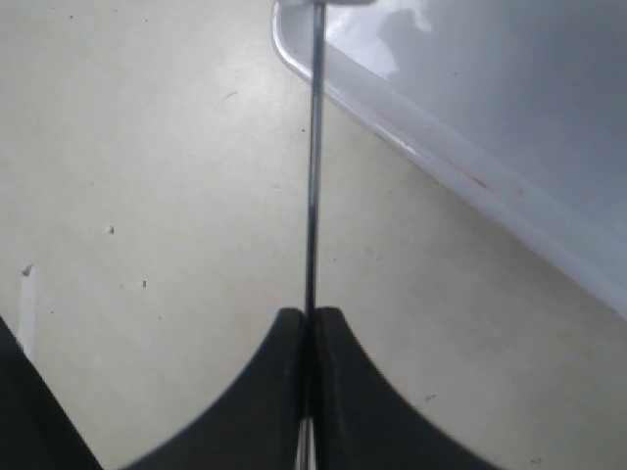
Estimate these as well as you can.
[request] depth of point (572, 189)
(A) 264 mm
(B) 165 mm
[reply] (B) 165 mm
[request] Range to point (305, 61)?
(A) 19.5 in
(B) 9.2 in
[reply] (B) 9.2 in
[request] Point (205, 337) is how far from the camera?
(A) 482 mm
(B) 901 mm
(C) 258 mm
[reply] (C) 258 mm
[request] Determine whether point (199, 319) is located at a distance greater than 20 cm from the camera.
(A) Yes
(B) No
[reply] (A) Yes
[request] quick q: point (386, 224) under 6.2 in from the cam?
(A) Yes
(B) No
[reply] (B) No
